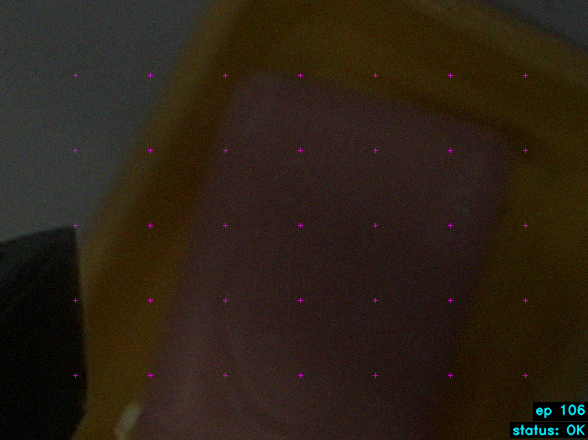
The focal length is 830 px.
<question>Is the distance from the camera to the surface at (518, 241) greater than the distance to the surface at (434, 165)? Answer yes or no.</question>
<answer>yes</answer>
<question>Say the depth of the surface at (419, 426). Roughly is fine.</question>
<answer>I'd estimate 0.14 metres.</answer>
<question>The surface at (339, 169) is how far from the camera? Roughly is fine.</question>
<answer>The surface at (339, 169) sits about 0.14 metres away.</answer>
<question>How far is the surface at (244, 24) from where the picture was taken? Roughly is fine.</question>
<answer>It's 0.16 metres away.</answer>
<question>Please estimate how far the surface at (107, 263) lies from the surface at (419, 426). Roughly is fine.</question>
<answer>That's roughly 0.06 metres.</answer>
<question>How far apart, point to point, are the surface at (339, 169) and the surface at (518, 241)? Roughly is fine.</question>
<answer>Estimated: 0.05 metres.</answer>
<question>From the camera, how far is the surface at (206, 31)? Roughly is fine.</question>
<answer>Its depth is about 0.15 metres.</answer>
